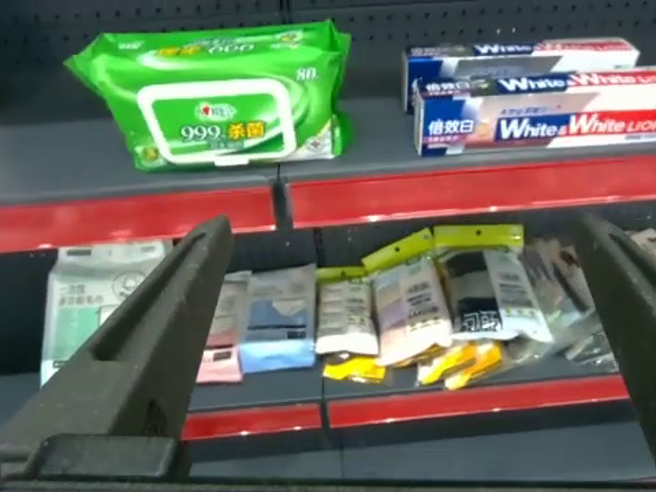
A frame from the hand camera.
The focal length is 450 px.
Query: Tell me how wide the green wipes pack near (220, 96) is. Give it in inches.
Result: Approximately 4 in.
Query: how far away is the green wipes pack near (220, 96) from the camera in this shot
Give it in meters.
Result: Roughly 0.35 m.
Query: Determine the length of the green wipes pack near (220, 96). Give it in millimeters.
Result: around 184 mm
